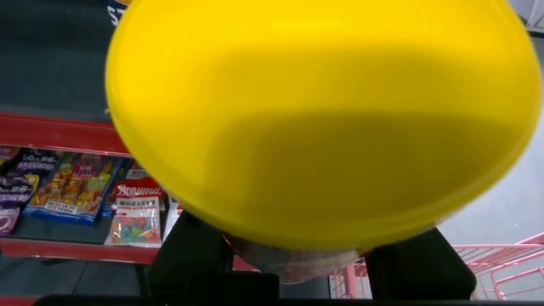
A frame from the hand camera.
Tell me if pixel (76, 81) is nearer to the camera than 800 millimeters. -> Yes.
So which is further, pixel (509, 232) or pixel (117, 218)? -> Pixel (509, 232).
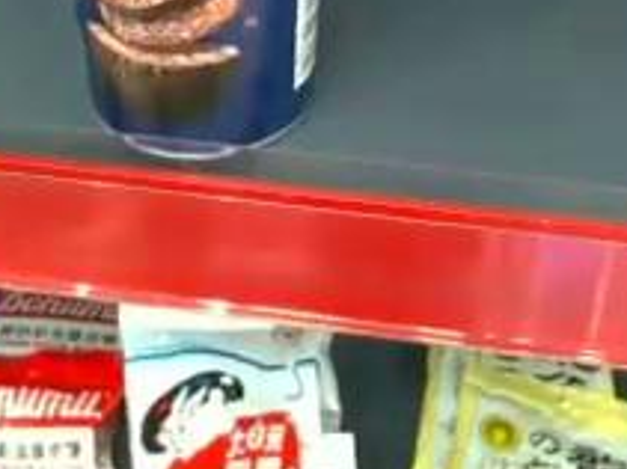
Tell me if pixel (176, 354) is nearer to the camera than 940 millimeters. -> Yes.
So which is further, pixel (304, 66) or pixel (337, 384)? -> Pixel (337, 384).
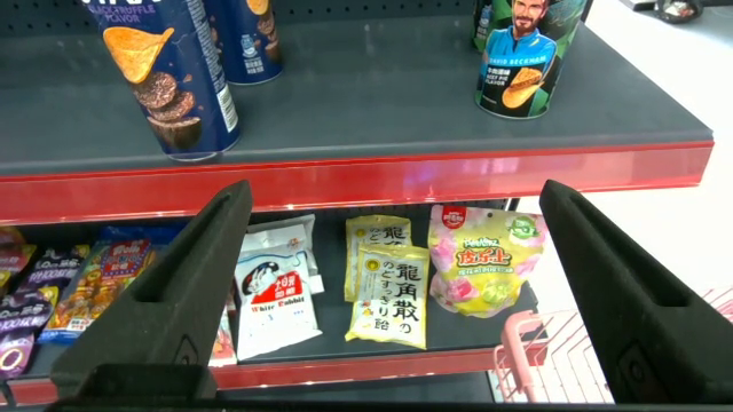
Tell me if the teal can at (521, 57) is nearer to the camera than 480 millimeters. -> Yes.
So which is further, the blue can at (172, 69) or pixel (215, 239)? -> The blue can at (172, 69).
